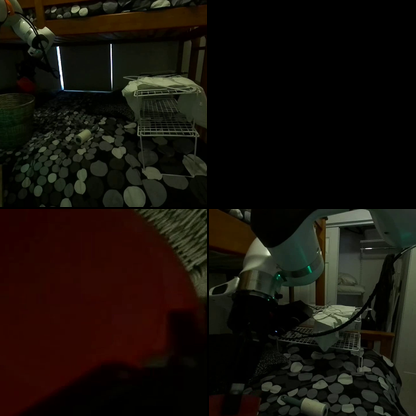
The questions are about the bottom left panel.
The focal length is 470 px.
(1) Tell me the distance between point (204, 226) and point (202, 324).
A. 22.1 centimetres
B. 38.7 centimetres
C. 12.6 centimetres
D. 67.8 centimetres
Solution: A
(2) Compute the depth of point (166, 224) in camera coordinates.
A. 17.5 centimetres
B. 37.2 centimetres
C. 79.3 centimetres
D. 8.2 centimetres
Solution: B
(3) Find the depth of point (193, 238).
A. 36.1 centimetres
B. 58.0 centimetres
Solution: A
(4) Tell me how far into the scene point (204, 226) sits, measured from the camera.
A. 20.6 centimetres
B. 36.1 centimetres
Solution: B
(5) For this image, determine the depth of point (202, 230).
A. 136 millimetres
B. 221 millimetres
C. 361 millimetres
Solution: C
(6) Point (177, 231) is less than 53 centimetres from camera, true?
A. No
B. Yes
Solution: B
